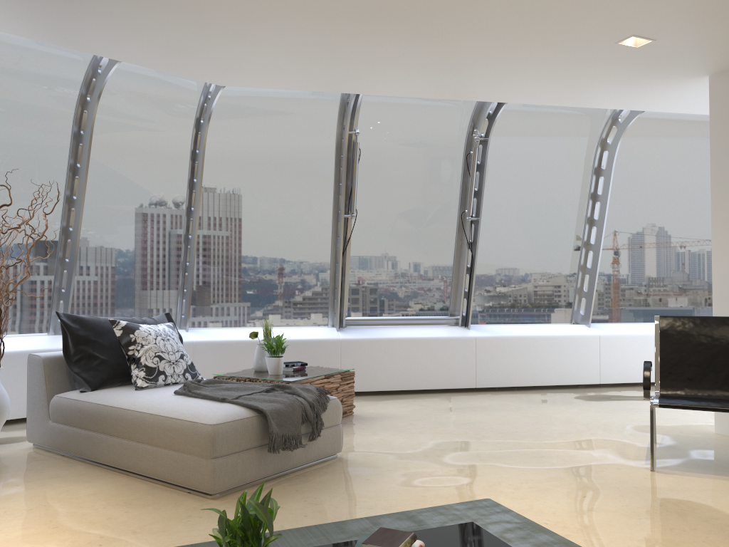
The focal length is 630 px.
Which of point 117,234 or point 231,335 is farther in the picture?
point 231,335

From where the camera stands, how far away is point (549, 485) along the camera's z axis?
3.71m

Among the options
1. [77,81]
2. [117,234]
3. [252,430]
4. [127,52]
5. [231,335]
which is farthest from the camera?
[231,335]

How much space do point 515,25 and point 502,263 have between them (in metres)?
3.74

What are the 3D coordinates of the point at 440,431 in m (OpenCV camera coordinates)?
(0.62, 1.29, 5.15)

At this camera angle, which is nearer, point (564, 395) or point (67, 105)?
point (67, 105)

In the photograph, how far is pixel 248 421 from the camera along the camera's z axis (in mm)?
3669

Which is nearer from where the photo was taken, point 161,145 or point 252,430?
point 252,430

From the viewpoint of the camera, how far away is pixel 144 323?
4967 millimetres

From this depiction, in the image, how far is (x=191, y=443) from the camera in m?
3.53

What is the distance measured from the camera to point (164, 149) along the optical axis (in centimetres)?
635

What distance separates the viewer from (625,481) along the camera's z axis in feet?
12.5

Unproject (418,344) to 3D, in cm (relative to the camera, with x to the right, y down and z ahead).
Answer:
(60, 79, 700)

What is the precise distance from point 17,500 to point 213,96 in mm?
3944

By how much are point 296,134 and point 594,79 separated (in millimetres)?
3003

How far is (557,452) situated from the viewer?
14.7ft

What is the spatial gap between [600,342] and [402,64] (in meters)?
4.30

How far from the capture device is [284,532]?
2.96 meters

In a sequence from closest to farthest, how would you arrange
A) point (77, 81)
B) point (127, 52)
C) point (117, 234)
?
point (127, 52), point (77, 81), point (117, 234)

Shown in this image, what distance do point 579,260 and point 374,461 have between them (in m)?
4.54

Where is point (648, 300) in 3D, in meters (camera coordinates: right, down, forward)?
(3.62, 0.34, 8.05)

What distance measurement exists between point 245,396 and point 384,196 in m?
3.61

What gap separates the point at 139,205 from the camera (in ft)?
20.8
